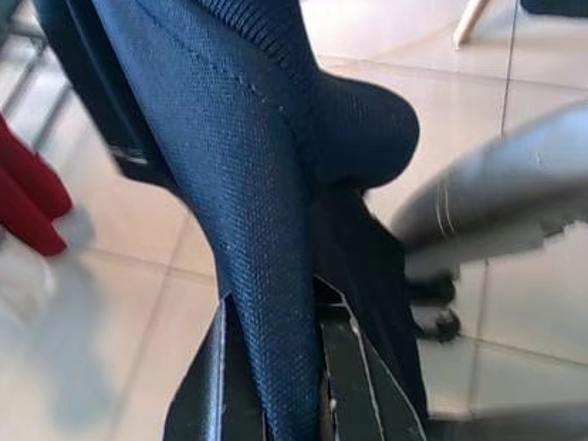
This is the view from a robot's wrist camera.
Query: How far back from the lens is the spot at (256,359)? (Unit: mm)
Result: 75
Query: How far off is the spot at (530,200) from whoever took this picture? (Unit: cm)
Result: 47.9
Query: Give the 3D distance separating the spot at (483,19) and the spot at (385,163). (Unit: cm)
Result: 128.9
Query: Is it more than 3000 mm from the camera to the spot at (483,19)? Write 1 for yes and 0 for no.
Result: 0
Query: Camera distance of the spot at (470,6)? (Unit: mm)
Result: 1177
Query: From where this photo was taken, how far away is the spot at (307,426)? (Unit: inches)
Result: 2.9
